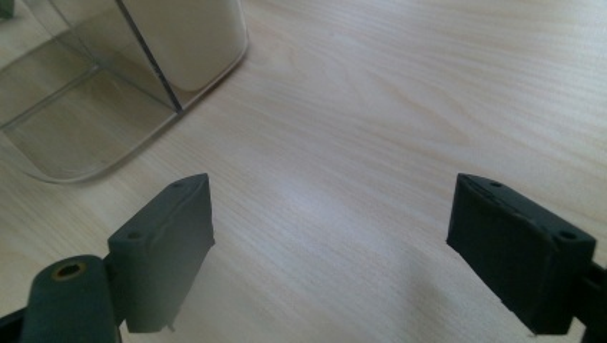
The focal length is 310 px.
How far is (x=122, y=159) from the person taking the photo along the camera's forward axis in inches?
6.45

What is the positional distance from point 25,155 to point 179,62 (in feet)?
0.34

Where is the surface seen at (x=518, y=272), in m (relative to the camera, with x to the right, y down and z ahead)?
(0.050, 0.023, 0.071)

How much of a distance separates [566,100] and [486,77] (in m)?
0.04

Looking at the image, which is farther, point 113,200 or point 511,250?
point 113,200

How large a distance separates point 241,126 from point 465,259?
0.408 feet

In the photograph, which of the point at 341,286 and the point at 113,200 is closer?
the point at 341,286

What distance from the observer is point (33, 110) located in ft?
0.62

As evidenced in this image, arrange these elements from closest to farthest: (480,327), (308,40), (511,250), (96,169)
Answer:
1. (511,250)
2. (480,327)
3. (96,169)
4. (308,40)

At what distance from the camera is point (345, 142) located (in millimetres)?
158

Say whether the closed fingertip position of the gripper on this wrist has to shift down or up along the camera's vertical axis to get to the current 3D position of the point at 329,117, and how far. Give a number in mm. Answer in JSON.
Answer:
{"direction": "up", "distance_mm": 35}

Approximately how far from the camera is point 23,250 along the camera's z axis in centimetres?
14.0

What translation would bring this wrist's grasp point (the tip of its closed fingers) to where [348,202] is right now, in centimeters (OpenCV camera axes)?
(1.2, 0.7, 2.8)

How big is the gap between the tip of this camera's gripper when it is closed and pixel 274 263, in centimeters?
4.0

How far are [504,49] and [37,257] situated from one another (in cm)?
27.0

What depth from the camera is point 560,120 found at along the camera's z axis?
155mm

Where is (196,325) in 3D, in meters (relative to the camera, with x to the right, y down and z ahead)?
(-0.040, 0.058, 0.117)

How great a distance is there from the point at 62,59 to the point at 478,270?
10.87 inches

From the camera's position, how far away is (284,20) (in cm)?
22.2

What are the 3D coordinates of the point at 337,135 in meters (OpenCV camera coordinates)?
(0.018, -0.019, 0.161)

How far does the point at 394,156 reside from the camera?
0.497 feet

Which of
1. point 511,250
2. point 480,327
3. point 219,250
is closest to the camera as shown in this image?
point 511,250

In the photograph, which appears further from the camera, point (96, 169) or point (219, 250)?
point (96, 169)

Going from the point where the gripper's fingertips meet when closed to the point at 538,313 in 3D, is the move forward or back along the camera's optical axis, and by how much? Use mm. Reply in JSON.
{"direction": "back", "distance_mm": 45}

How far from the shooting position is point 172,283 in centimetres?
7.3

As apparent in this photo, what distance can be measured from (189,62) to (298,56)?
7.0cm

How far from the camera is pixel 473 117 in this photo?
0.16 metres
